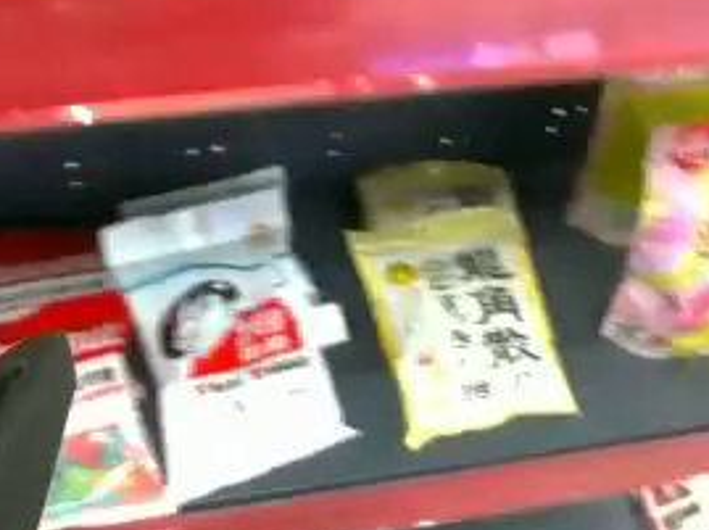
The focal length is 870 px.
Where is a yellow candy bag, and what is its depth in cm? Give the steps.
Location: (444, 267)
Edge pixels: (382, 345), (542, 300)
Size in pixels = sqrt((542 - 382)^2 + (345 - 300)^2) = 166 px
Actual size ≈ 13.5 cm
Depth = focal length * actual size / size in pixels = 870 * 13.5 / 166 = 70.8 cm
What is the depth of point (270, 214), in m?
0.675
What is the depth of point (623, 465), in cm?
67.1
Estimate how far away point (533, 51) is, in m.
0.287
